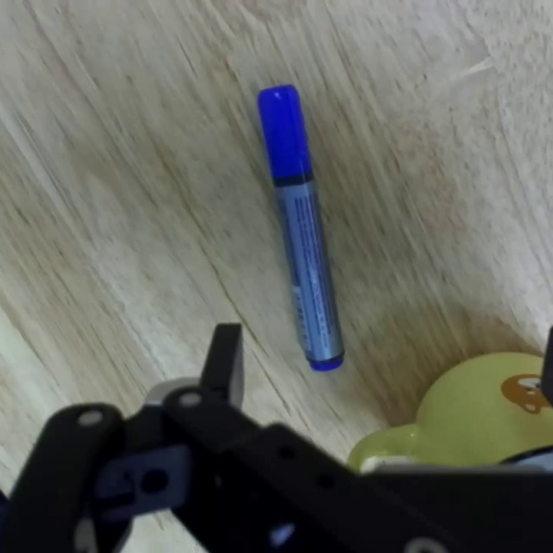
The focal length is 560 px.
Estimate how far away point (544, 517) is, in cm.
8.6
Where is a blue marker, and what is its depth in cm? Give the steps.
Position in the image: (279, 108)
Opposite edges: (276, 87), (327, 370)
Size in the image = √((327 − 276)² + (370 − 87)²) = 288 px
Physical size ≈ 12.7 cm
Distance = focal length × physical size ÷ size in the image = 560 × 12.7 ÷ 288 = 24.7 cm
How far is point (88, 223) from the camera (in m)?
0.264
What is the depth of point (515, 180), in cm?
24.7
